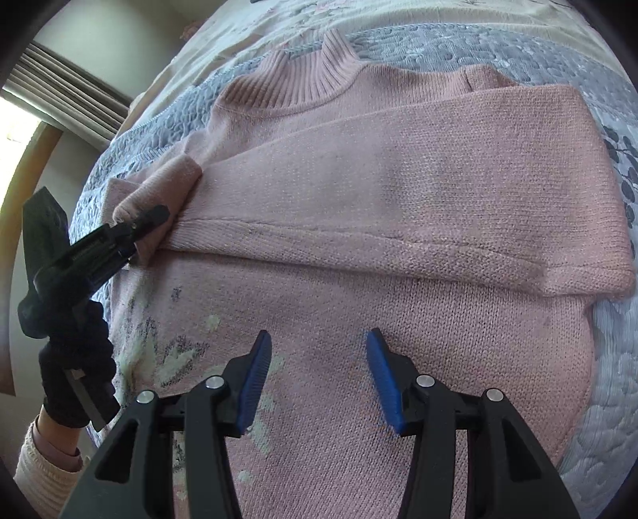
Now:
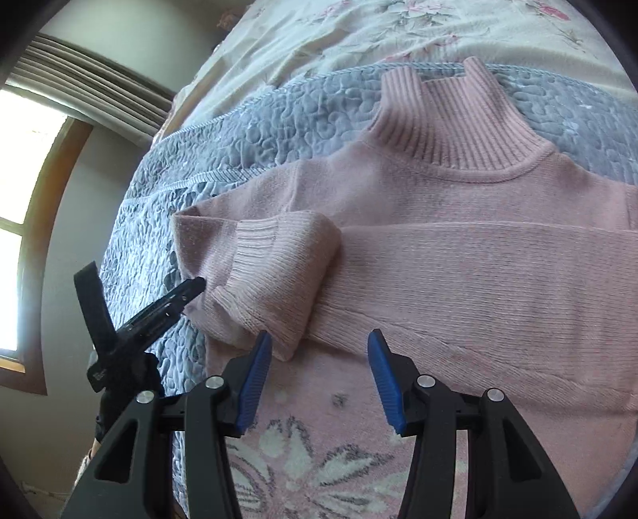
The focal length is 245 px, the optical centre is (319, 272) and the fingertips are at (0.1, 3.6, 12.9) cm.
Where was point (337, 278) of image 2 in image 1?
[191, 201]
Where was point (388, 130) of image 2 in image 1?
[233, 92]
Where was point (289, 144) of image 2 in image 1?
[191, 125]
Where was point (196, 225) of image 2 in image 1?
[117, 185]
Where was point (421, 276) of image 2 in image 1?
[241, 181]
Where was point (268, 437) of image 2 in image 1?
[134, 342]
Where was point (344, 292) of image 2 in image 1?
[193, 209]
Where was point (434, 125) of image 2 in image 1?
[274, 82]
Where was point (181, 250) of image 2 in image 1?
[109, 211]
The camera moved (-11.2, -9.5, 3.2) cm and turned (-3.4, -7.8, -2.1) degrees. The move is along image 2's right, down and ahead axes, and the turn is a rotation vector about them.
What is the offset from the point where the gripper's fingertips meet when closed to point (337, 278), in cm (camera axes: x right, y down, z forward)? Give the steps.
In image 1: (191, 201)
Lens distortion: too large to triangulate
Depth by eye ≈ 19.8 cm
Right of the camera = (x − centre x) × depth / focal length = (337 − 319) × 19.8 / 245 = 1.5 cm
Down from the camera = (y − centre y) × depth / focal length = (278 − 272) × 19.8 / 245 = 0.5 cm
From the fingertips = (right, down, depth) − fingertips = (1.5, 0.5, 19.8) − (0.1, 3.6, 12.9) = (1.4, -3.1, 6.9) cm
Would the fingertips close on that exact spot? no
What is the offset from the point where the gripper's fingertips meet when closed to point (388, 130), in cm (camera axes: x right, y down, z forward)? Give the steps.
In image 1: (233, 92)
Lens distortion: too large to triangulate
Depth by eye ≈ 16.5 cm
Right of the camera ≈ 5.5 cm
Down from the camera ≈ -11.2 cm
From the fingertips = (right, down, depth) − fingertips = (5.5, -11.2, 16.5) − (0.1, 3.6, 12.9) = (5.4, -14.8, 3.6) cm
Would the fingertips close on that exact spot? no
